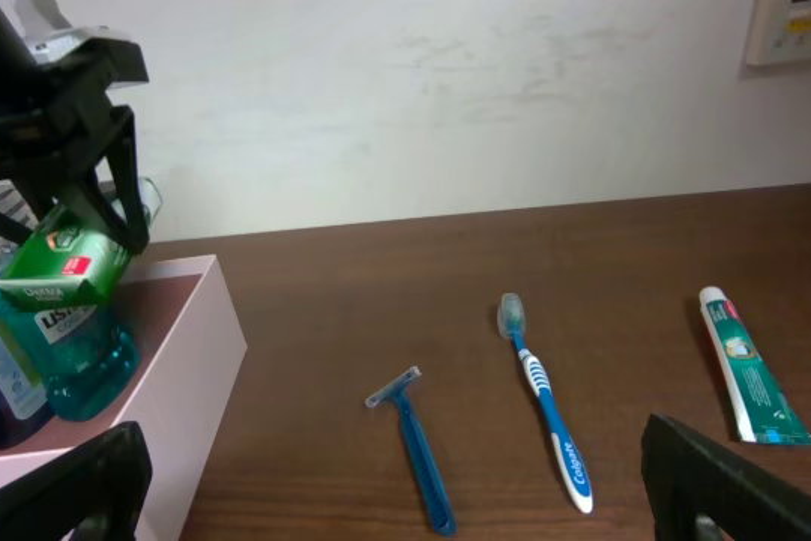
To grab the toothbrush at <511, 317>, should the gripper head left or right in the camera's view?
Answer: right
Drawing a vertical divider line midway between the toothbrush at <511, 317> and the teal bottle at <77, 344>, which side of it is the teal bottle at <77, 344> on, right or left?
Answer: left
